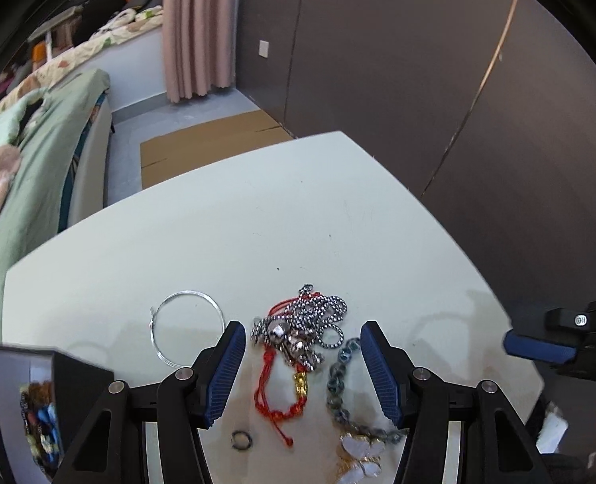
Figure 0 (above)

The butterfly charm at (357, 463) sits 9 centimetres from the camera.
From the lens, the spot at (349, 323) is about 15 centimetres away.
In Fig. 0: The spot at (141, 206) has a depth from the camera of 19 centimetres.
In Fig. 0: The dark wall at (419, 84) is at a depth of 45 centimetres.
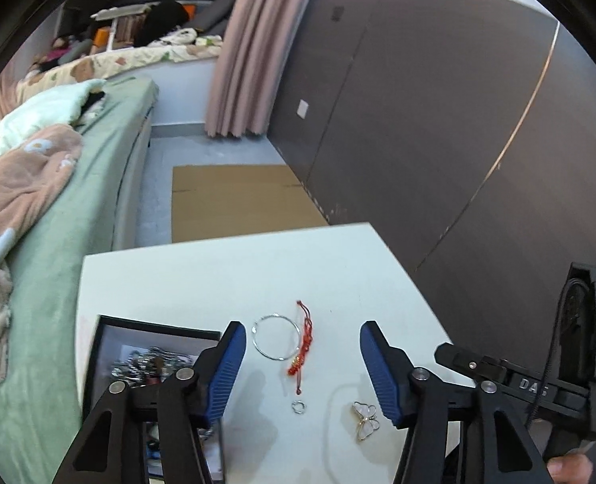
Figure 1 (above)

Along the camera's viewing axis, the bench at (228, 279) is 27 centimetres out.
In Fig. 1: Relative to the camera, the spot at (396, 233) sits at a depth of 79 centimetres.
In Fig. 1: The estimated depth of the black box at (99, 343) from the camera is 13 centimetres.
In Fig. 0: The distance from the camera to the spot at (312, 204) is 20 centimetres.
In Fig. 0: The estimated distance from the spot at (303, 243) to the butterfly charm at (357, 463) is 15 centimetres.
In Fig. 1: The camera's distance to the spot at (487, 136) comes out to 45 centimetres.
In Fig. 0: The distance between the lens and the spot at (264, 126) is 111 centimetres.
